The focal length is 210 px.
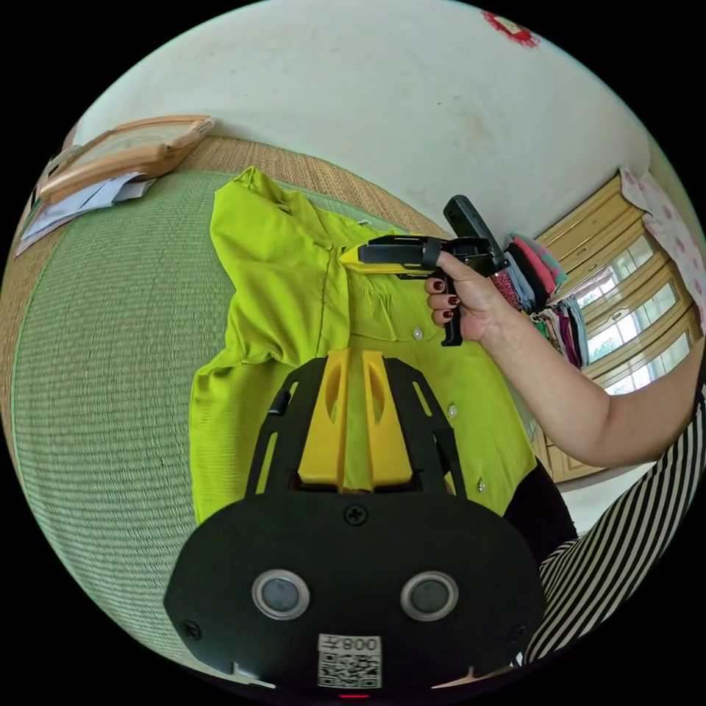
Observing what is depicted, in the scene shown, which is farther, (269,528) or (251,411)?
(251,411)

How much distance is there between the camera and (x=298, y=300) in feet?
0.683

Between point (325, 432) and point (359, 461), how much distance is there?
131mm

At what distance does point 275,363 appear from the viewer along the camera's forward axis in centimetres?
18.1

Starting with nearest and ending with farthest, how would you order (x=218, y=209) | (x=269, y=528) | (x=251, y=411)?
(x=269, y=528)
(x=251, y=411)
(x=218, y=209)

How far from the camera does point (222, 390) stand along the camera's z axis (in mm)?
142

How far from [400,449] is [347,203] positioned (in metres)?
0.531

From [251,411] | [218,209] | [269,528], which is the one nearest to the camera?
[269,528]

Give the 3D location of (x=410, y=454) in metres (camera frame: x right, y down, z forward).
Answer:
(0.020, 0.034, 0.068)

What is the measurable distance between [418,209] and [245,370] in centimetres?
98.9

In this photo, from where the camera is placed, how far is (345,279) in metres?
0.264

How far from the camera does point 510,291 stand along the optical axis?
942 millimetres

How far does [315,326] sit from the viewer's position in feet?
0.690

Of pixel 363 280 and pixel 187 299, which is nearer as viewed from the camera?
pixel 187 299

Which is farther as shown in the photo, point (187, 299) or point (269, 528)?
point (187, 299)

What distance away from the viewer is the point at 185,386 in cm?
13.3

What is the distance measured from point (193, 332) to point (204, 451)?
103 mm

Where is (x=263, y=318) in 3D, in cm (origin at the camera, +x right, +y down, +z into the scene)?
(-8.4, -3.8, 17.5)

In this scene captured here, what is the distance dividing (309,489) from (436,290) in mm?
206

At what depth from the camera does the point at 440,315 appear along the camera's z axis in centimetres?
21.1

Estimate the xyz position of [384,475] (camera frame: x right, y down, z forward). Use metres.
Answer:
(0.010, 0.038, 0.062)

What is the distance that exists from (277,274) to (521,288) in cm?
128.3

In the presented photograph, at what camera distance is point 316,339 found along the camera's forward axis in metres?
0.204
